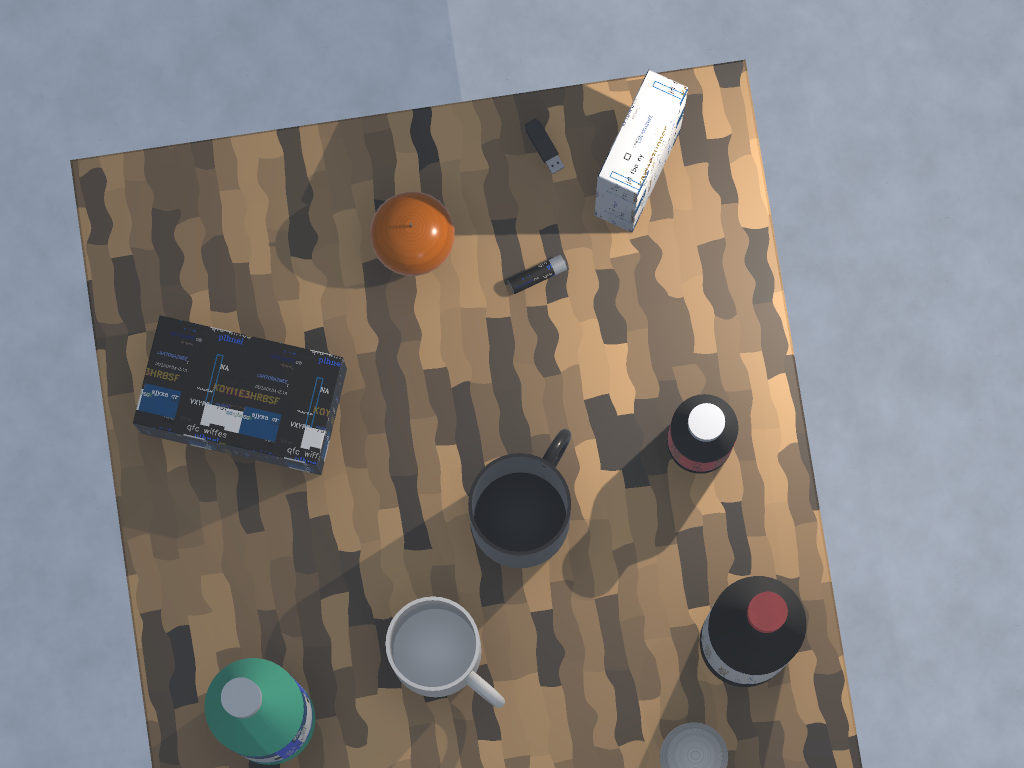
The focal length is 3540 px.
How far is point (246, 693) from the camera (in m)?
2.674
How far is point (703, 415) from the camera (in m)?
2.885
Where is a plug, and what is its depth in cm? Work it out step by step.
Position in the image: (544, 145)
Edges: (529, 121), (558, 170)
Apparent size = √((558 − 529)² + (170 − 121)²) = 57 px
Actual size ≈ 4.9 cm
Distance = focal length × actual size / apparent size = 3540 × 4.9 / 57 = 304.3 cm
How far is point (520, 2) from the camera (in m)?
4.027
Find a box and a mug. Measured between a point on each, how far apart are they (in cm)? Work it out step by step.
Box: at (240, 395), depth ≈ 294.5 cm
Mug: at (437, 649), depth ≈ 297.5 cm
Difference across the image ≈ 26.9 cm
Depth difference = 297.5 − 294.5 = 3.0 cm
Distance = √(difference across the image² + depth difference²) = √(26.9² + 3.0²) = 27.1 cm
